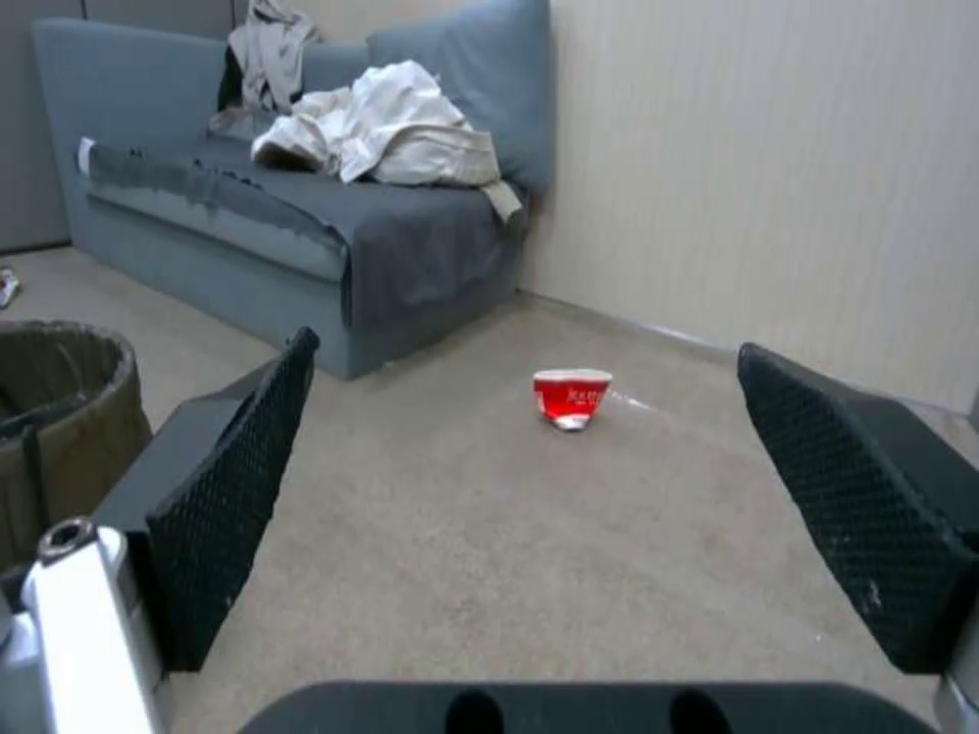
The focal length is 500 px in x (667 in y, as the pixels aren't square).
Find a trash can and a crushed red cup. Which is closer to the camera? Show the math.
Trash can: pixel (72, 419), depth ≈ 41.0 cm
Crushed red cup: pixel (569, 394), depth ≈ 98.8 cm
Comparison: 41.0 < 98.8
Answer: trash can
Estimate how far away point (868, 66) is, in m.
1.10
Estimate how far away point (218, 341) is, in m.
1.25
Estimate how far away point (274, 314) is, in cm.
118.6
